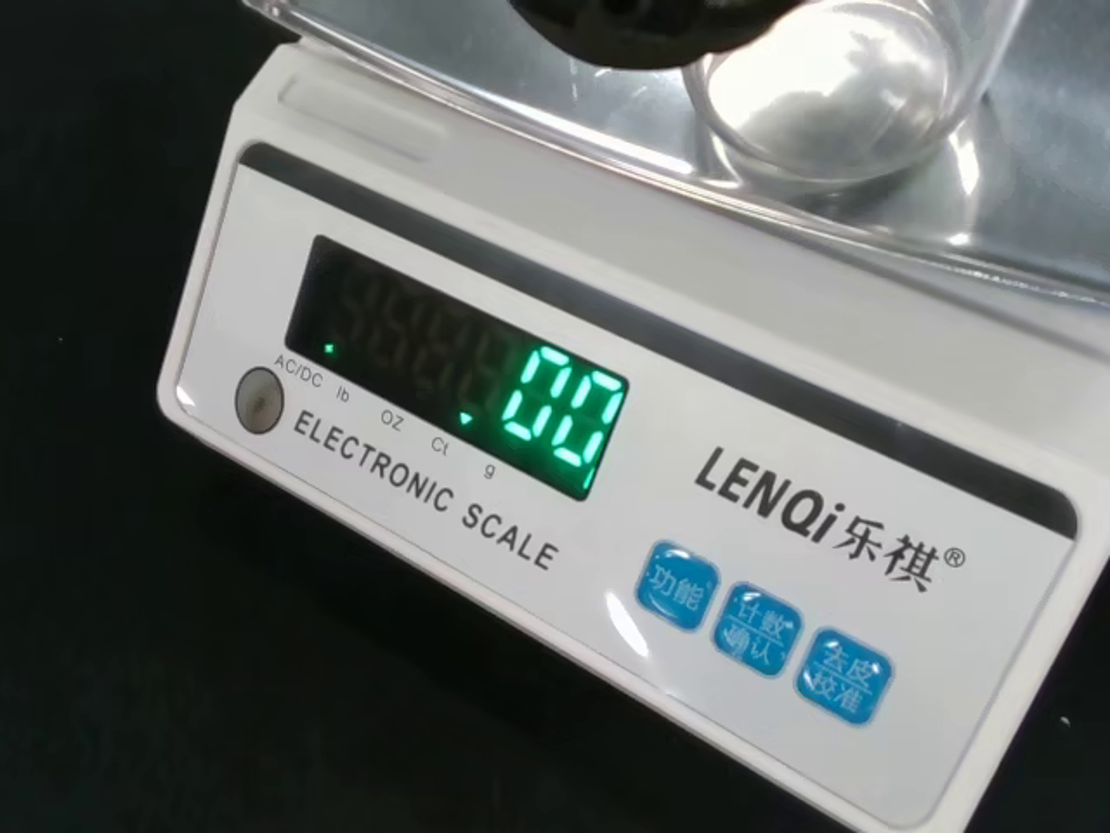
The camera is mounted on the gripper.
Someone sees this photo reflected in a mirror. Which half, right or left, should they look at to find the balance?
left

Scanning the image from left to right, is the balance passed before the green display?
no

